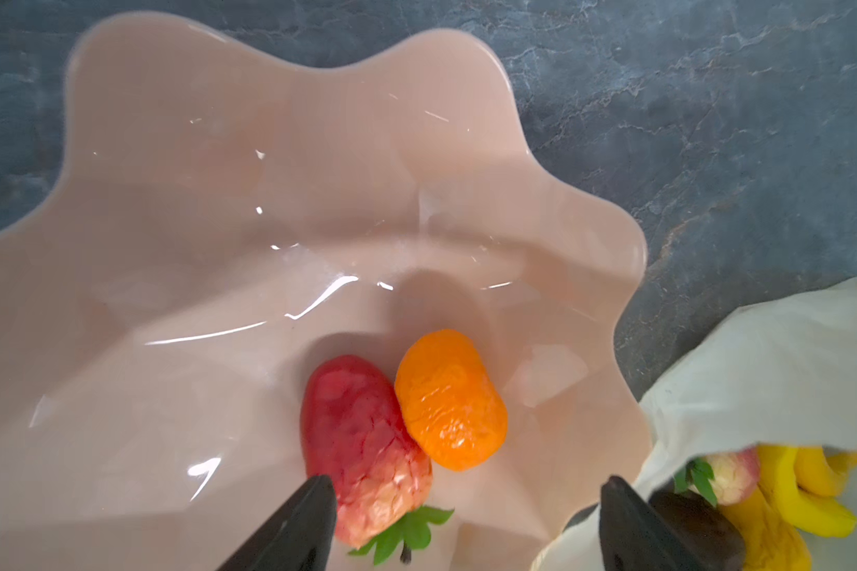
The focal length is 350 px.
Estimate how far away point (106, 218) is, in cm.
10.9
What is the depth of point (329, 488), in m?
0.094
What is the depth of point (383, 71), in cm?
12.0
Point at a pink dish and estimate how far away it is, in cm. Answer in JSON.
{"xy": [201, 215], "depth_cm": 12.6}
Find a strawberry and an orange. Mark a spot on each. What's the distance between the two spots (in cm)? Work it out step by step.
Strawberry: pixel (362, 441), depth ≈ 14.5 cm
Orange: pixel (449, 400), depth ≈ 14.2 cm
Offset in the image plane ≈ 4.0 cm
Depth offset = 14.5 − 14.2 = 0.3 cm
Straight-line distance = √(offset in the image plane² + depth offset²) = √(4.0² + 0.3²) = 4.0 cm
